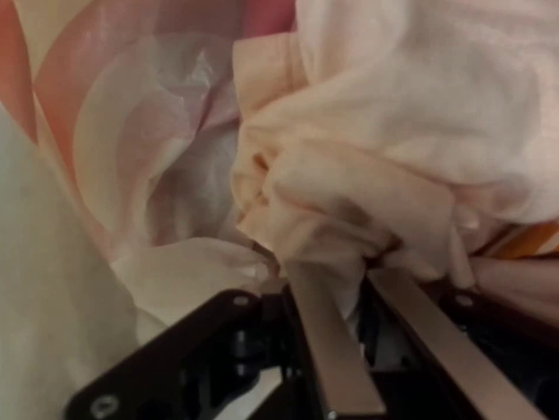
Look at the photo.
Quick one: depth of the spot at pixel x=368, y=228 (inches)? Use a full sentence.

In this image, the depth of the spot at pixel x=368, y=228 is roughly 5.2 in.

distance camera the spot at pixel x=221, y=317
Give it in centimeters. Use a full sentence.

The camera sees the spot at pixel x=221, y=317 at a depth of 10.7 cm.

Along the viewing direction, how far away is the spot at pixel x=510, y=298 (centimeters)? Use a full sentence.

Measured from the camera, the spot at pixel x=510, y=298 is 12.8 cm away.

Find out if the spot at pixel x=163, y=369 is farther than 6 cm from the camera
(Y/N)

Y

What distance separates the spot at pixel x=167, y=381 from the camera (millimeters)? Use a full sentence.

The depth of the spot at pixel x=167, y=381 is 83 mm.

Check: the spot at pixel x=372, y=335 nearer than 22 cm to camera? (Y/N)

Y

